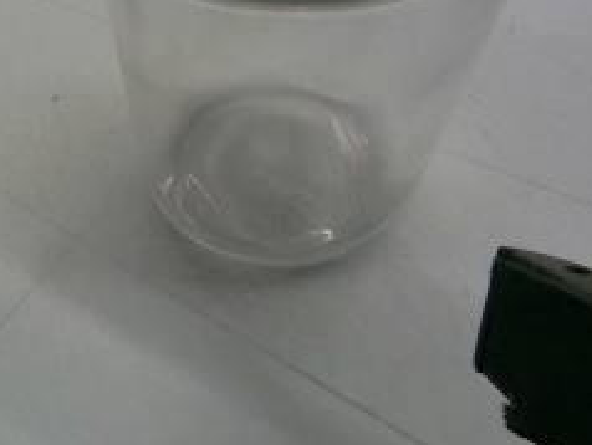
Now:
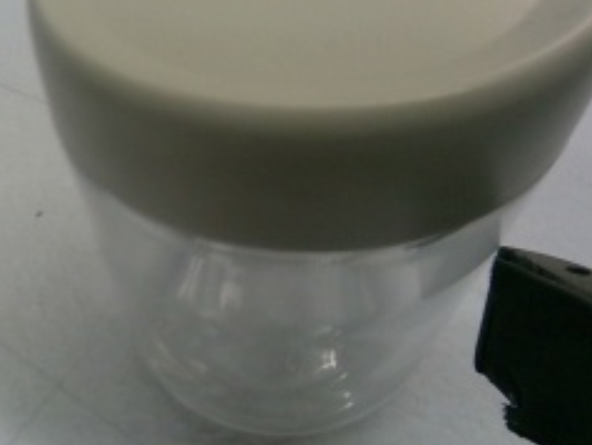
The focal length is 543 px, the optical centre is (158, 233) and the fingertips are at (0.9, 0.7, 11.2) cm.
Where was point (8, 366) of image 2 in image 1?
[31, 224]
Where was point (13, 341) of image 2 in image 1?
[35, 204]
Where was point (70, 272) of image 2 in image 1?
[87, 147]
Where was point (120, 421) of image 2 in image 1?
[136, 266]
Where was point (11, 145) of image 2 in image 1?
[25, 40]
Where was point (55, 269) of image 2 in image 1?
[73, 145]
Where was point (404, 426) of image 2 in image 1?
[393, 264]
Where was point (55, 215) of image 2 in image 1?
[71, 99]
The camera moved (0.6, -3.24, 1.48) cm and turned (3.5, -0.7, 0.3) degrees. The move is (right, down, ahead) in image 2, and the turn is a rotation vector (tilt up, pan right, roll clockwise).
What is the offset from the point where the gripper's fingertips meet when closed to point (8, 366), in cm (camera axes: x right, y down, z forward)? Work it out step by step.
Match in image 1: (31, 224)
Lens distortion: small
Without the rotation = (31, 224) rotated by (-3.5, 0.7, -0.3) degrees = (38, 258)
Disparity in y = 258 − 366 = -108 px
Pixels from centre = 258 − 233 = 25 px
Depth = (focal length × move down − pixels from centre × move ahead) ÷ disparity = (543 × (-3.24) − 25 × 1.48) ÷ (-108) = (-1759.32 − 37) ÷ (-108) = -1796.32 ÷ (-108) = 16.6 cm
Right of the camera = (x − centre x) × depth ÷ focal length = (8 − 158) × 16.6 ÷ 543 = -4.6 cm
Down from the camera = (y − centre y) × depth ÷ focal length = (366 − 233) × 16.6 ÷ 543 = 4.1 cm
From the fingertips = (right, down, depth) − fingertips = (-4.6, 4.1, 16.6) − (0.9, 0.7, 11.2) = (-5.5, 3.4, 5.4) cm
Between the fingers? no
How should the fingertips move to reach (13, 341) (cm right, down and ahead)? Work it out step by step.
Match in image 1: (35, 204)
Lens distortion: small
Without the rotation = (35, 204) rotated by (-3.5, 0.7, -0.3) degrees = (42, 238)
Disparity in y = 238 − 341 = -103 px
Pixels from centre = 238 − 233 = 5 px
Depth = (focal length × move down − pixels from centre × move ahead) ÷ disparity = (543 × (-3.24) − 5 × 1.48) ÷ (-103) = (-1759.32 − 7.4) ÷ (-103) = -1766.72 ÷ (-103) = 17.2 cm
Right of the camera = (x − centre x) × depth ÷ focal length = (13 − 158) × 17.2 ÷ 543 = -4.6 cm
Down from the camera = (y − centre y) × depth ÷ focal length = (341 − 233) × 17.2 ÷ 543 = 3.4 cm
From the fingertips = (right, down, depth) − fingertips = (-4.6, 3.4, 17.2) − (0.9, 0.7, 11.2) = (-5.5, 2.7, 6.0) cm
Between the fingers? no
